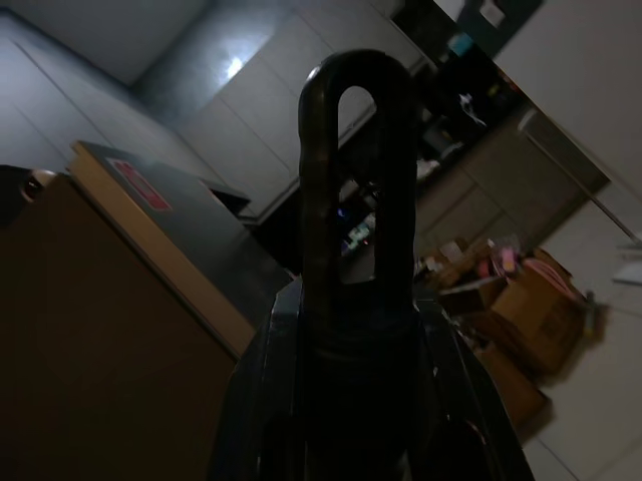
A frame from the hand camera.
### Please tell me the depth of point (289, 346) as seen from the camera.
A: 7.2 centimeters B: 12.4 centimeters
A

### Now find how far point (289, 346) is from point (167, 260).
A: 115.1 centimeters B: 53.7 centimeters C: 246.5 centimeters
B

### Work out how far point (348, 340) is from the camera's viewpoint.
A: 3.5 centimeters B: 7.2 centimeters C: 1.7 centimeters
B

### How far away does point (235, 298) sit from the point where this was shot?
A: 98.9 centimeters B: 59.1 centimeters
B

### Which is the closer of the two, point (167, 260) or point (597, 58)?
A: point (597, 58) B: point (167, 260)
B

### Point (231, 298) is how far from the camera?
A: 38.5 centimeters B: 25.6 centimeters C: 58.0 centimeters
C

### How distant is point (348, 340) from point (235, 298)?
A: 106.1 centimeters B: 53.9 centimeters
B

